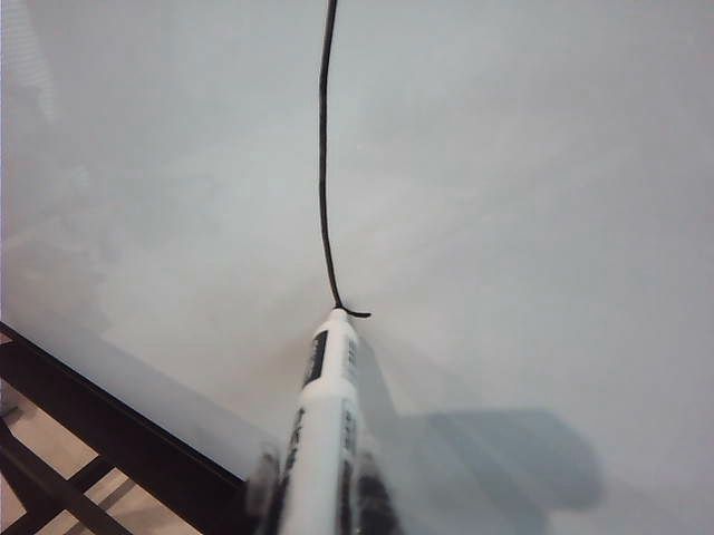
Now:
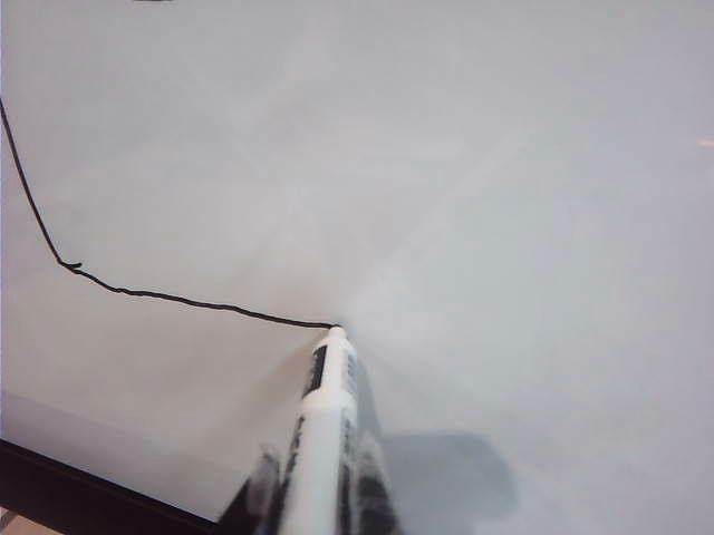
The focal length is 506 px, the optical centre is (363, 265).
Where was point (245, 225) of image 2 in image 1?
[688, 323]
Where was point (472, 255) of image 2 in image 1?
out of view
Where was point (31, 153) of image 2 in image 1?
[345, 179]
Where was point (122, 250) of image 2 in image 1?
[437, 310]
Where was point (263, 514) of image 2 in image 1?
on the gripper
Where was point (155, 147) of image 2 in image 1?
[561, 196]
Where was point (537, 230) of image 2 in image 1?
out of view
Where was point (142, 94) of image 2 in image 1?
[574, 120]
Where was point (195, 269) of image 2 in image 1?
[553, 356]
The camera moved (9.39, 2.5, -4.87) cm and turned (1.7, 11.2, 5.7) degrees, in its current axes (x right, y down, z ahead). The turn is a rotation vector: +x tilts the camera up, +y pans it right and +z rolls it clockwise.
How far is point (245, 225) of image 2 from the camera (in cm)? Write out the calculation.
In image 1: (688, 323)
Lens distortion: small
Without the rotation = (688, 323) rotated by (-1.7, -11.2, -5.7) degrees = (568, 307)
Parallax in x = 568 - 245 = 323 px
Pixels from centre = 568 - 363 = 205 px
Depth = (focal length * move right - pixels from centre * move ahead) / parallax = (506 * 9.39 - 205 * (-4.87)) / 323 = (4751.34 - (-998.35)) / 323 = 5749.69 / 323 = 17.8 cm
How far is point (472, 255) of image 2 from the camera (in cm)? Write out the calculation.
In image 1: out of view, so can't triangulate
Estimated depth ~ 15.0 cm
